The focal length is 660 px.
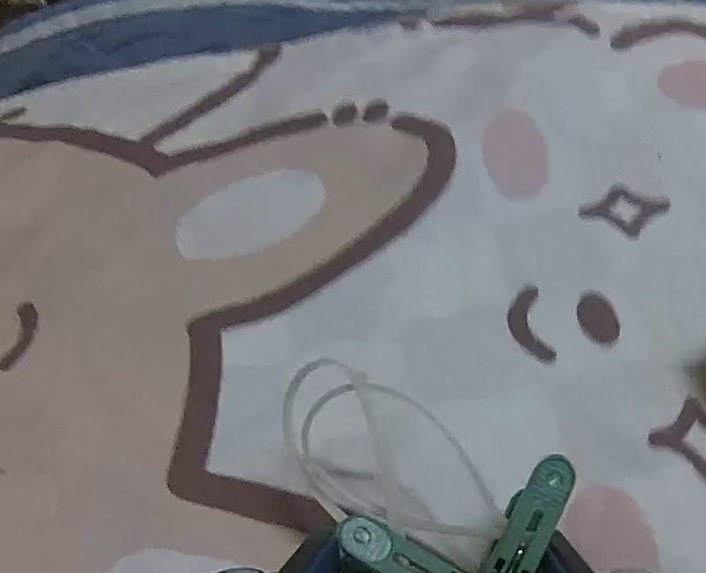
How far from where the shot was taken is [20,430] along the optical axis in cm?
21.7

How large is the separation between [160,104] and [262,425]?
0.204m

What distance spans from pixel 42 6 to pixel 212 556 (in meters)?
0.365

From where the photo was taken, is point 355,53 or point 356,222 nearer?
point 356,222

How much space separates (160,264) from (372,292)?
91 millimetres

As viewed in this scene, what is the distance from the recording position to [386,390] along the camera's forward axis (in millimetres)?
214

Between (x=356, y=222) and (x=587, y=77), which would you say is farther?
(x=587, y=77)

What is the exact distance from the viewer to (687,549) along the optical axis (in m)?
0.160

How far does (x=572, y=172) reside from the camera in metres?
0.262

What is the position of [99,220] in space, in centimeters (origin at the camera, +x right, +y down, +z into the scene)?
(-11.7, -3.3, 29.0)

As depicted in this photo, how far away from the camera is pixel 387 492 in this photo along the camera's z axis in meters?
0.190

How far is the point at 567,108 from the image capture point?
28.4 centimetres

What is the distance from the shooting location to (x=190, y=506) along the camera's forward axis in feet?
0.639

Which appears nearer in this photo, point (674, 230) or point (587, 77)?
point (674, 230)

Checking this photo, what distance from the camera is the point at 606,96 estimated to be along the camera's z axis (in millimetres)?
284

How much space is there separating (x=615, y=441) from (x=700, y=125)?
0.542ft

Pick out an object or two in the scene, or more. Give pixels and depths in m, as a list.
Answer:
- cartoon bedsheet (85,278): 0.267 m

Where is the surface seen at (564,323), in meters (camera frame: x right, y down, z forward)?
(0.073, 0.012, 0.220)
